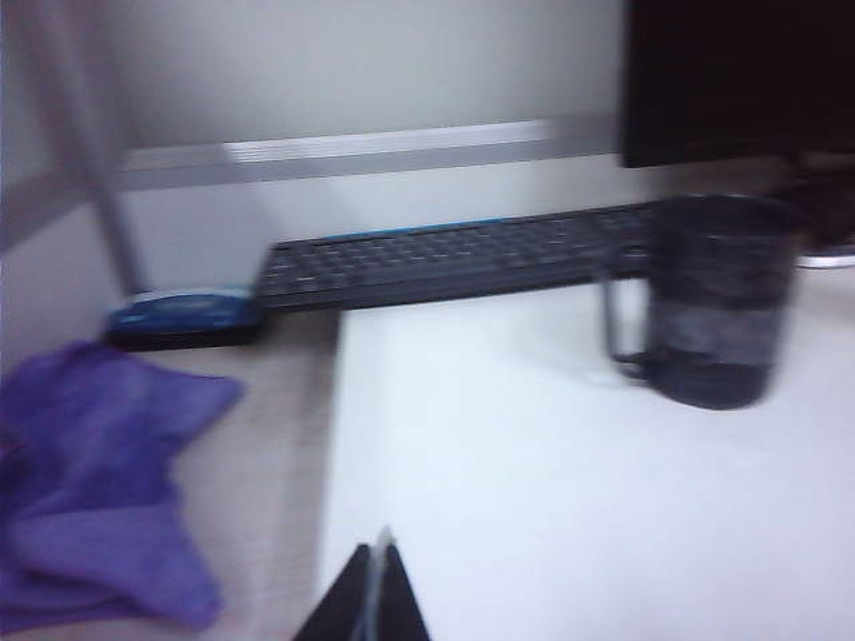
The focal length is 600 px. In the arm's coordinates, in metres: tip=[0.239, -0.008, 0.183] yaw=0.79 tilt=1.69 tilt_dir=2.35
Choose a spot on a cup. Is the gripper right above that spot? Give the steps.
Cup: pixel (714, 301)
Going straight down, the gripper lands: below the picture
Error right in the picture ≈ 0.145 m
Error up in the picture ≈ 0.214 m
Picture right, in the arm's axes = (cos(yaw), sin(yaw)) = (cos(0.79), sin(0.79)) = (0.704, 0.710)
Picture up, in the arm's axes = (-sin(yaw), cos(yaw)) = (-0.710, 0.704)
Move = error right * picture right + error up * picture up = 0.145 * (0.704, 0.710) + 0.214 * (-0.710, 0.704) = (-0.050, 0.254) m
New position = tip + move = (0.239, -0.008) + (-0.050, 0.254) = (0.189, 0.246) m
Length of the move = sqrt((-0.050)^2 + 0.254^2) = 0.259 m
Lined up (within 0.02 m)? 0.259 >= 0.02, so no
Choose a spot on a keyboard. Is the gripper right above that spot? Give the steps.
Keyboard: pixel (454, 255)
Going straight down, the gripper lands: below the picture
Error right in the picture ≈ 0.017 m
Error up in the picture ≈ 0.410 m
Picture right, in the arm's axes = (cos(yaw), sin(yaw)) = (cos(0.79), sin(0.79)) = (0.704, 0.710)
Picture up, in the arm's axes = (-sin(yaw), cos(yaw)) = (-0.710, 0.704)
Move = error right * picture right + error up * picture up = 0.017 * (0.704, 0.710) + 0.410 * (-0.710, 0.704) = (-0.279, 0.301) m
New position = tip + move = (0.239, -0.008) + (-0.279, 0.301) = (-0.040, 0.293) m
Length of the move = sqrt((-0.279)^2 + 0.301^2) = 0.410 m
Lined up (within 0.02 m)? 0.410 >= 0.02, so no
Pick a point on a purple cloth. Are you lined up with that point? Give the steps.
Purple cloth: pixel (102, 466)
Going straight down, the gripper lands: below the picture
Error right in the picture ≈ -0.189 m
Error up in the picture ≈ 0.214 m
Picture right, in the arm's axes = (cos(yaw), sin(yaw)) = (cos(0.79), sin(0.79)) = (0.704, 0.710)
Picture up, in the arm's axes = (-sin(yaw), cos(yaw)) = (-0.710, 0.704)
Move = error right * picture right + error up * picture up = -0.189 * (0.704, 0.710) + 0.214 * (-0.710, 0.704) = (-0.285, 0.016) m
New position = tip + move = (0.239, -0.008) + (-0.285, 0.016) = (-0.046, 0.008) m
Length of the move = sqrt((-0.285)^2 + 0.016^2) = 0.285 m
Lined up (within 0.02 m)? 0.285 >= 0.02, so no
